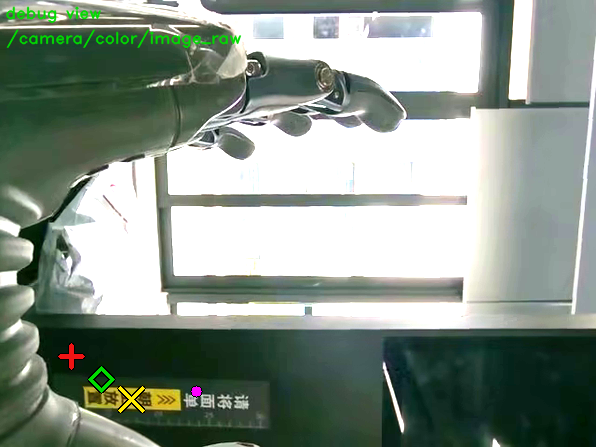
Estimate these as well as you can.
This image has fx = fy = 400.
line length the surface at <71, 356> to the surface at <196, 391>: 0.125 metres
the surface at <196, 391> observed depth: 0.377 metres
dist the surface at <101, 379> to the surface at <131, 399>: 0.035 metres
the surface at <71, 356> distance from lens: 0.382 metres
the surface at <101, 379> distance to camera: 0.380 metres
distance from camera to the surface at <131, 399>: 0.379 metres
